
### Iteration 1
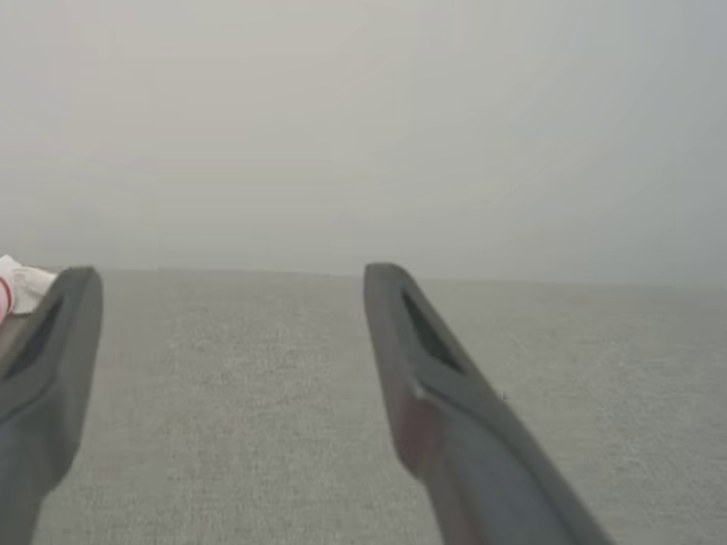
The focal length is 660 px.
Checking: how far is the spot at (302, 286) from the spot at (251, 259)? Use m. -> About 0.222 m.
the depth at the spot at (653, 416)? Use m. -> About 0.363 m.

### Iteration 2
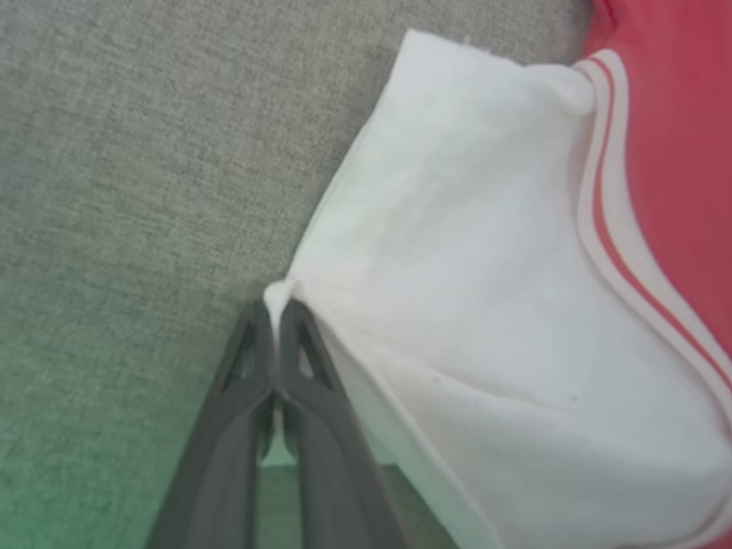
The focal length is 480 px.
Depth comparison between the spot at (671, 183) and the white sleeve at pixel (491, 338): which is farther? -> The spot at (671, 183).
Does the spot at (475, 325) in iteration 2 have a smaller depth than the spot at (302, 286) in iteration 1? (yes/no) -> Yes.
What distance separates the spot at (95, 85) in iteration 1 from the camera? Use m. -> About 0.515 m.
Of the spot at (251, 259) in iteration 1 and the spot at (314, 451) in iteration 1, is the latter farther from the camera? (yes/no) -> No.
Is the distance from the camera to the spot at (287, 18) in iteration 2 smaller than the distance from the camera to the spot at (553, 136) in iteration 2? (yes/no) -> Yes.
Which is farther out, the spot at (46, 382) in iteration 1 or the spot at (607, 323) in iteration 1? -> The spot at (607, 323) in iteration 1.
